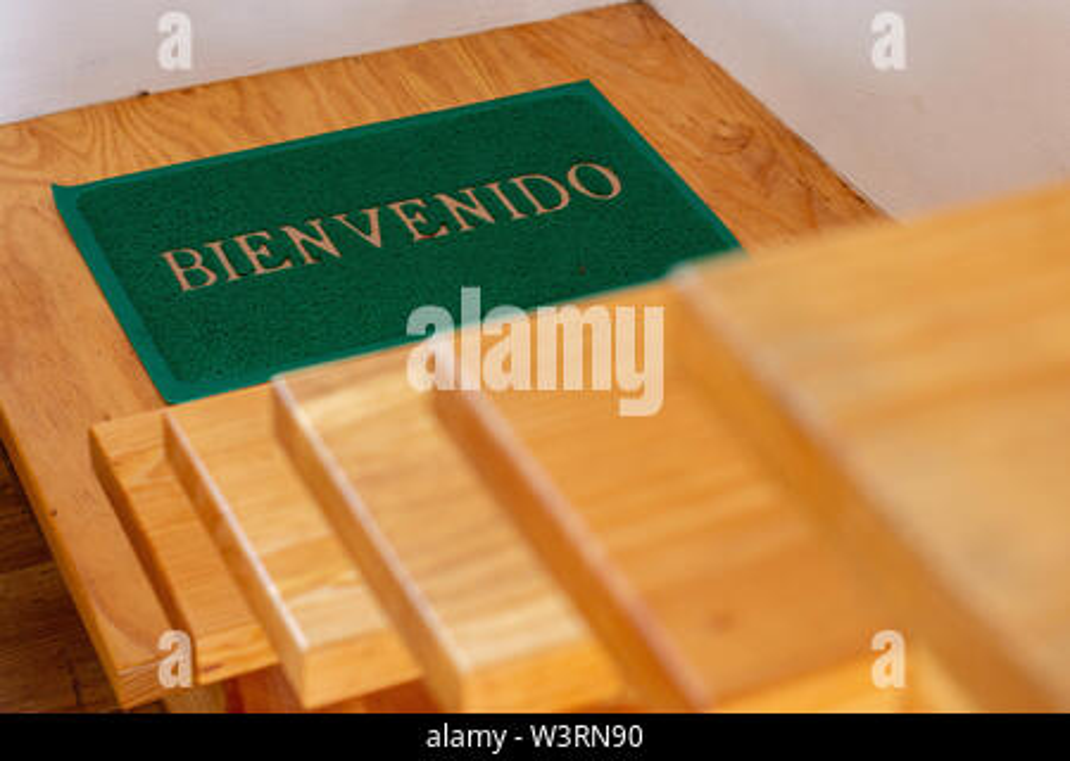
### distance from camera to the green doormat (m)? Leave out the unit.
2.38

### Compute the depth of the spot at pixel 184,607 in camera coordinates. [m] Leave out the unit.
1.49

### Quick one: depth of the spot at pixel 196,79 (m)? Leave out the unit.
2.65

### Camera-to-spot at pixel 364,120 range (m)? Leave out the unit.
2.59

